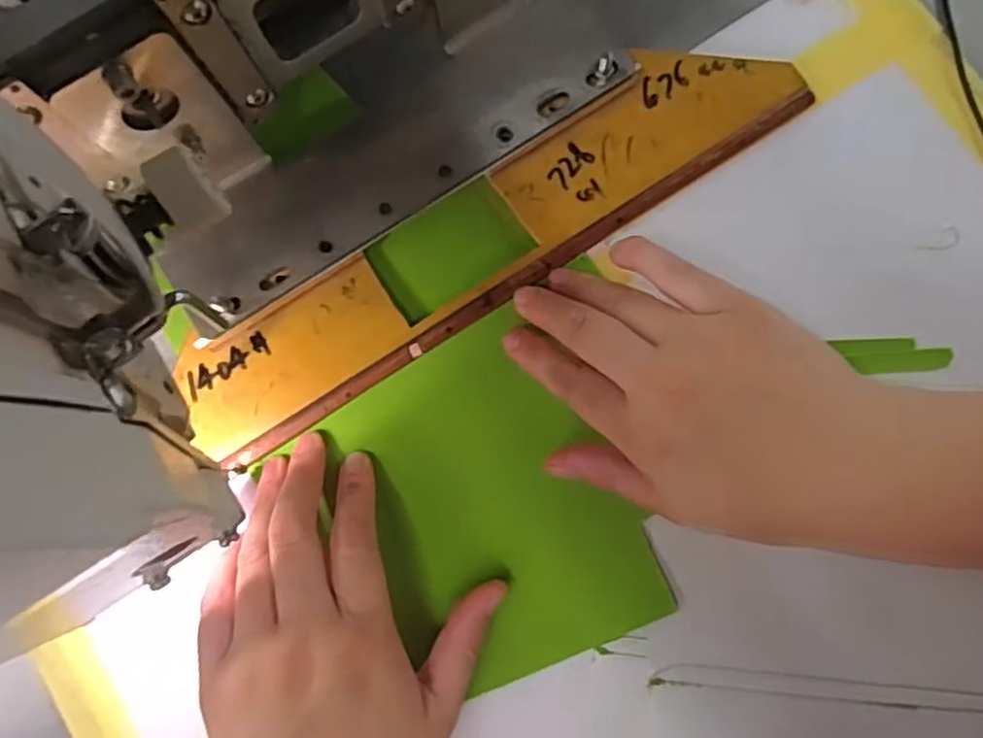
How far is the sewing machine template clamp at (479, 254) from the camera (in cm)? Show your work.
Endpoints: (193, 444), (785, 65)
Physical size ≈ 30.8 cm
Size in pixels = √((785 − 193)² + (444 − 65)²) = 703 px
Focal length ≈ 690 px
Distance = focal length × physical size ÷ size in pixels = 690 × 30.8 ÷ 703 = 30.2 cm
